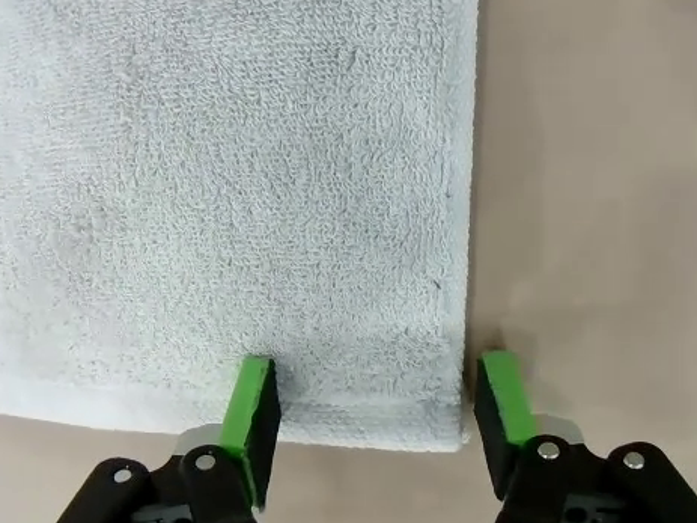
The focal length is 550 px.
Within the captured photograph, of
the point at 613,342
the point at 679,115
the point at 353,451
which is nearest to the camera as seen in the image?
the point at 679,115

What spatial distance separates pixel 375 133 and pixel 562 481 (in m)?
0.088

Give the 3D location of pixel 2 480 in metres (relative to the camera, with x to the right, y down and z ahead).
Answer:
(-0.152, 0.096, 0.192)

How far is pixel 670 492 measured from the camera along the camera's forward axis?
3.31 inches

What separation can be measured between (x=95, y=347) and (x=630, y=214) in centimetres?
16.1

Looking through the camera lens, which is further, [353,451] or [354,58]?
[353,451]

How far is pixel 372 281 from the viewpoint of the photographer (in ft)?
0.470

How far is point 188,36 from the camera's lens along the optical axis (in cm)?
12.3

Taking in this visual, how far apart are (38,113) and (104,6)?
0.117ft

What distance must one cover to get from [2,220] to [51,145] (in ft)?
0.107

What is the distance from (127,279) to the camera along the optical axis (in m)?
0.149

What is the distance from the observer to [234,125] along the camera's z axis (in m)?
0.130

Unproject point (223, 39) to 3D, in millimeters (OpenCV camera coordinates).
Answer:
(-31, -53, 122)

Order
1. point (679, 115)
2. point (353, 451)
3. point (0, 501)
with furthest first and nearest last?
1. point (0, 501)
2. point (353, 451)
3. point (679, 115)

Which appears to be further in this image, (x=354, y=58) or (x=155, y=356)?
(x=155, y=356)

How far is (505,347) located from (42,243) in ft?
0.454

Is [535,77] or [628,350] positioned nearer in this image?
[535,77]

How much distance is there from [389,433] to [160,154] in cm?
10.4

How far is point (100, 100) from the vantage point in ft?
0.426

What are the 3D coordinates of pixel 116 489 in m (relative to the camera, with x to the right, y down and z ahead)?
(-0.045, 0.044, 0.094)

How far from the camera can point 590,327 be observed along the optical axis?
14.4 cm

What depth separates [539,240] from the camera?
0.445ft

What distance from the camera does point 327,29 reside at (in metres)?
0.120
